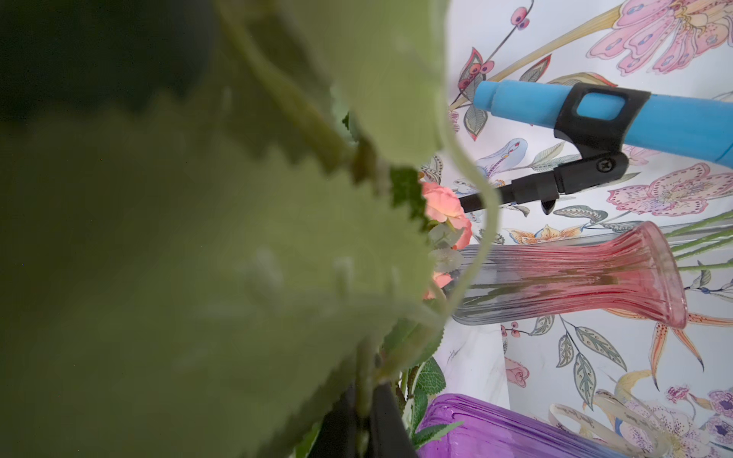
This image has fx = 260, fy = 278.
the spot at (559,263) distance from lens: 283 mm
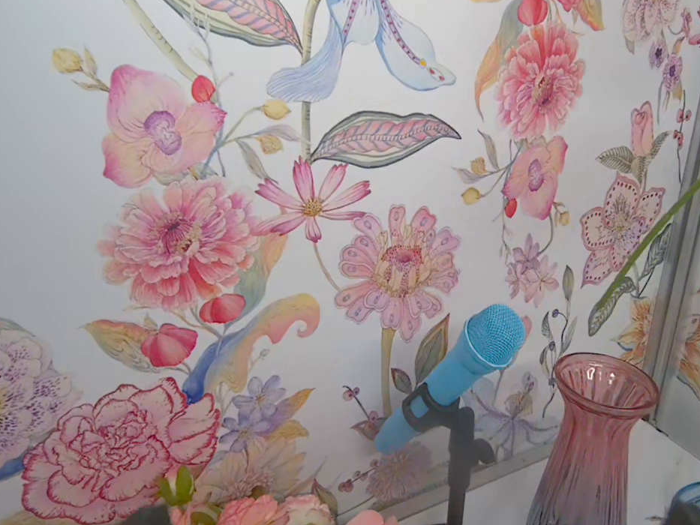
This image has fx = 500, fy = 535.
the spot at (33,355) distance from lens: 440 mm
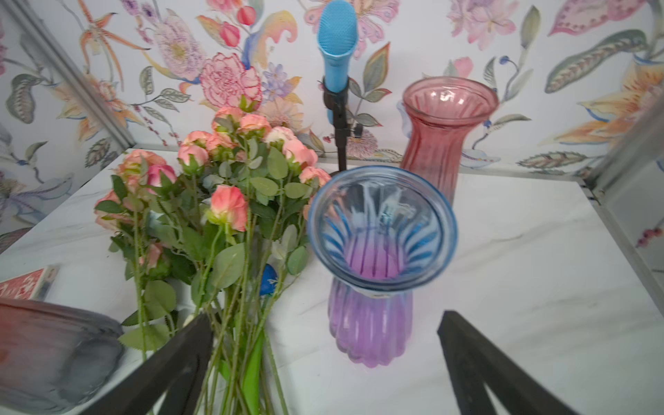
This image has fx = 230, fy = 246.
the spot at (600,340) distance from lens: 280 mm
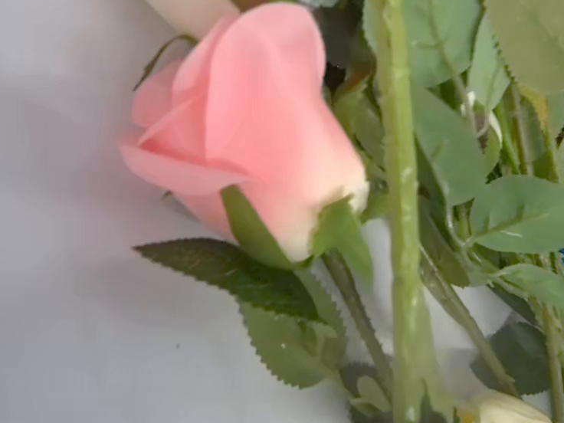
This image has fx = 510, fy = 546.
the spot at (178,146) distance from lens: 112 mm
